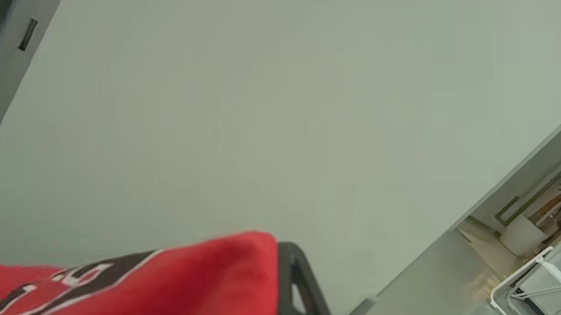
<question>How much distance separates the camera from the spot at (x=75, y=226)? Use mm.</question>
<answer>637 mm</answer>
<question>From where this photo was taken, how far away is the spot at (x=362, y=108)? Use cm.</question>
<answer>73.6 cm</answer>
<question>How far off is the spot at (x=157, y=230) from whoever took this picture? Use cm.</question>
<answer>70.8 cm</answer>
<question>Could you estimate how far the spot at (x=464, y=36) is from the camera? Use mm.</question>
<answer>738 mm</answer>
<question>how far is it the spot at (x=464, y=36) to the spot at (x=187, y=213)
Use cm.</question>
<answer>51.4 cm</answer>
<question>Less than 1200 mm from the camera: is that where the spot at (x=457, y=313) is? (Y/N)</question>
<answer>N</answer>
